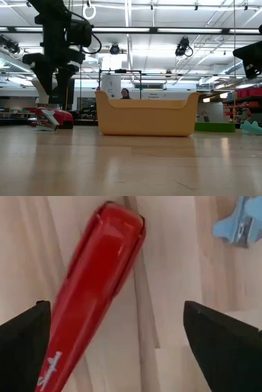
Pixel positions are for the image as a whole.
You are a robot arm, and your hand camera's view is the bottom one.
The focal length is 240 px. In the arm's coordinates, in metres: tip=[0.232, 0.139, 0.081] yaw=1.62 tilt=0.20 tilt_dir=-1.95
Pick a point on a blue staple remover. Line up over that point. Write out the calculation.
Blue staple remover: pixel (260, 208)
Where the gripper would land: (128, 277)
Offset right in the picture ≈ 0.094 m
Offset up in the picture ≈ 0.047 m
Picture right, in the arm's axes = (cos(yaw), sin(yaw)) = (cos(1.62), sin(1.62)) = (-0.049, 0.999)
Picture up, in the arm's axes = (-sin(yaw), cos(yaw)) = (-0.999, -0.049)
Move = offset right × picture right + offset up × picture up = 0.094 × (-0.049, 0.999) + 0.047 × (-0.999, -0.049) = (-0.052, 0.092) m
Goal = tip + move = (0.232, 0.139) + (-0.052, 0.092) = (0.180, 0.231) m
Distance to move = √((-0.052)² + 0.092²) = 0.106 m
Lined up to begin with (within 0.02 m)? 0.106 ≥ 0.02, so no
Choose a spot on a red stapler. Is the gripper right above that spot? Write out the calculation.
Red stapler: pixel (91, 288)
Where the gripper would land: (128, 277)
Offset right in the picture ≈ -0.025 m
Offset up in the picture ≈ -0.006 m
Picture right, in the arm's axes = (cos(yaw), sin(yaw)) = (cos(1.62), sin(1.62)) = (-0.049, 0.999)
Picture up, in the arm's axes = (-sin(yaw), cos(yaw)) = (-0.999, -0.049)
Move = offset right × picture right + offset up × picture up = -0.025 × (-0.049, 0.999) + (-0.006) × (-0.999, -0.049) = (0.007, -0.025) m
Goal = tip + move = (0.232, 0.139) + (0.007, -0.025) = (0.239, 0.114) m
Distance to move = √(0.007² + (-0.025)²) = 0.026 m
Lined up (within 0.02 m)? 0.026 ≥ 0.02, so no
